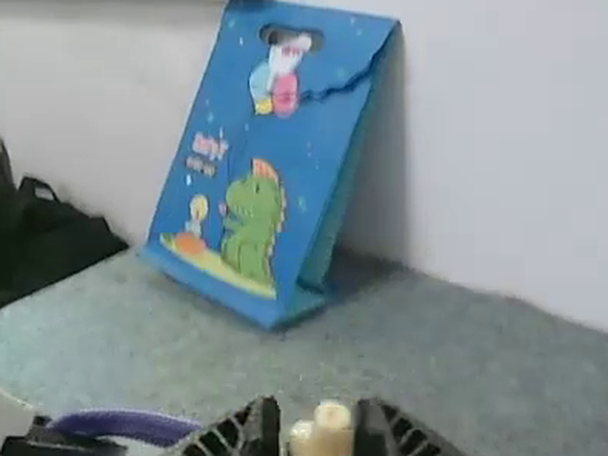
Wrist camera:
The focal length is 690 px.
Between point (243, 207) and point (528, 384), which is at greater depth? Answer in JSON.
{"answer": "point (243, 207)"}
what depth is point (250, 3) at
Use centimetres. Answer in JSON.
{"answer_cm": 61.6}
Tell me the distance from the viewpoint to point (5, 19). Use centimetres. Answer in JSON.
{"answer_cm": 98.0}
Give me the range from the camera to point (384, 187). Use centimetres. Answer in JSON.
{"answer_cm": 59.7}
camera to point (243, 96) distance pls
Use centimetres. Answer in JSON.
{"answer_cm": 59.9}
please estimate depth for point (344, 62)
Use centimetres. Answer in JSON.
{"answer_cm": 53.9}
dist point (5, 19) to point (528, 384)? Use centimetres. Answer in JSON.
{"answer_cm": 85.1}
